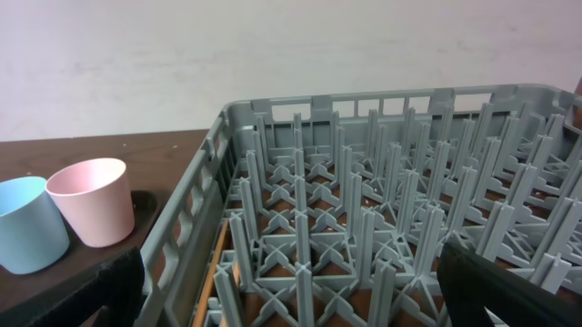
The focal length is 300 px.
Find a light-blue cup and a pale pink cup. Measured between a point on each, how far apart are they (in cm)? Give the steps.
Light-blue cup: at (33, 232), depth ≈ 29.3 cm
Pale pink cup: at (97, 210), depth ≈ 30.6 cm
Difference across the image ≈ 6.0 cm
Depth difference = 30.6 − 29.3 = 1.3 cm
Total distance = √(difference across the image² + depth difference²) = √(6.0² + 1.3²) = 6.1 cm
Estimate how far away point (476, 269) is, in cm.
7.1
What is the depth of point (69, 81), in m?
0.581
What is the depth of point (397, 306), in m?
0.240
